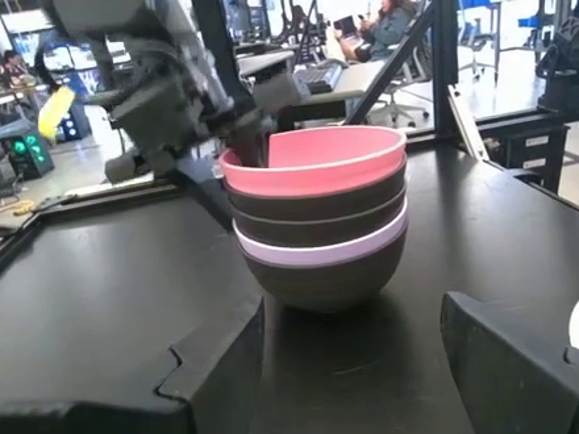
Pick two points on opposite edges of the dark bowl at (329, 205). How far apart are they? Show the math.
True size ≈ 12.3 cm
Edges: (236, 208), (403, 187)
Apparent size = sqrt((403 - 236)^2 + (208 - 187)^2) = 168 px
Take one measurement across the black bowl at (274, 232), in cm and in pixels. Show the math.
True size ≈ 11.8 cm
Edges: (239, 230), (397, 213)
Apparent size = sqrt((397 - 239)^2 + (230 - 213)^2) = 159 px
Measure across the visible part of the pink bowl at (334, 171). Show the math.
True size ≈ 12.8 cm
Edges: (224, 173), (403, 150)
Apparent size = sqrt((403 - 224)^2 + (173 - 150)^2) = 180 px
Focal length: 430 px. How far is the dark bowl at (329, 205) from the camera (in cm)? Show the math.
Distance from the camera = focal length * true size / apparent size = 430 * 12.3 / 168 = 31.5 cm
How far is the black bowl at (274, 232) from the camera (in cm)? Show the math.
Distance from the camera = focal length * true size / apparent size = 430 * 11.8 / 159 = 31.9 cm
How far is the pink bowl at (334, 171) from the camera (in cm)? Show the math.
Distance from the camera = focal length * true size / apparent size = 430 * 12.8 / 180 = 30.6 cm
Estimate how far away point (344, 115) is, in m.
1.097
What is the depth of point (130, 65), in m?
0.290
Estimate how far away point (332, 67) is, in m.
1.337
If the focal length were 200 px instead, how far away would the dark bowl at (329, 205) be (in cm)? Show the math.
Distance from the camera = focal length * true size / apparent size = 200 * 12.3 / 168 = 14.6 cm
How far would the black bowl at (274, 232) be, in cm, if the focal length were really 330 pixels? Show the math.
Distance from the camera = focal length * true size / apparent size = 330 * 11.8 / 159 = 24.5 cm
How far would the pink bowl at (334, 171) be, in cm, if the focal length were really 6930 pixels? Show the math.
Distance from the camera = focal length * true size / apparent size = 6930 * 12.8 / 180 = 492.8 cm
